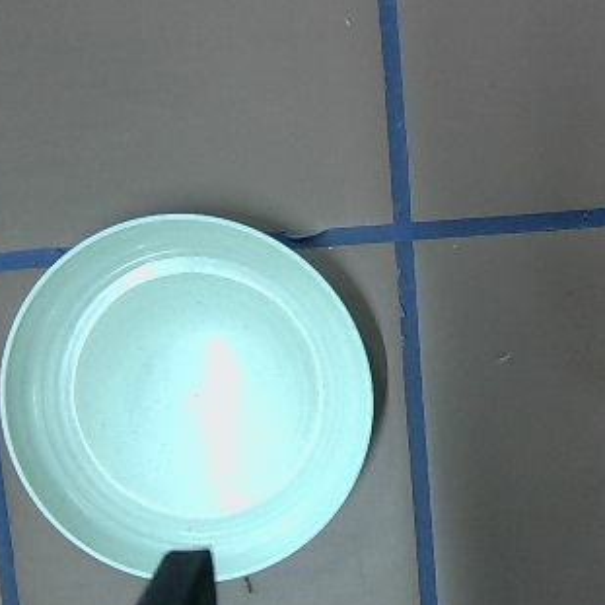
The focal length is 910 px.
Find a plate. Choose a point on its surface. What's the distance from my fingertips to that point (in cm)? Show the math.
Where the fingertips would meet: at (488, 568), depth ≈ 15.9 cm
Plate: at (187, 380), depth ≈ 49.8 cm
Ahead = object depth - fingertip depth = 49.8 - 15.9 = 33.9 cm
Right of the fingertips ≈ -14.0 cm
Down from the fingertips ≈ -2.1 cm
Straight-line distance = √(ahead² + right² + down²) = √(33.9² + (-14.0)² + (-2.1)²) = 36.7 cm
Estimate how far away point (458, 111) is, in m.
0.49
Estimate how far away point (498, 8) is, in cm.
48.1
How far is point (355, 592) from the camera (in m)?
0.52
